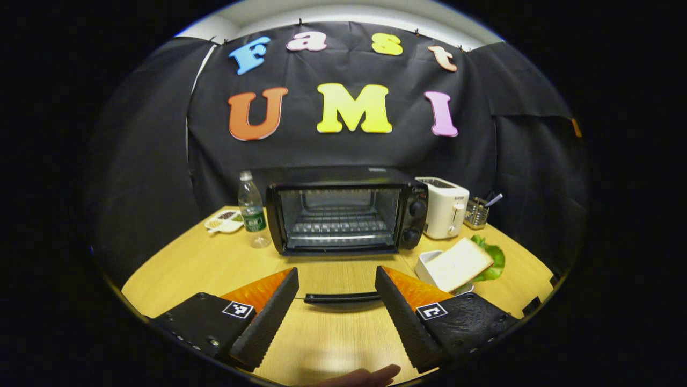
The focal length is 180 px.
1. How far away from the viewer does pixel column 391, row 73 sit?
63.8cm
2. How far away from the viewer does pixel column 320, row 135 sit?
69.8cm
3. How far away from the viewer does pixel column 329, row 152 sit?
71.7cm
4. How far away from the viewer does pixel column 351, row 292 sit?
26.4cm
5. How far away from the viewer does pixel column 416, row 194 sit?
31.6cm
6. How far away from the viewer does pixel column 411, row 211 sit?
32.2cm
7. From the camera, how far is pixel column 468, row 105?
61.7cm
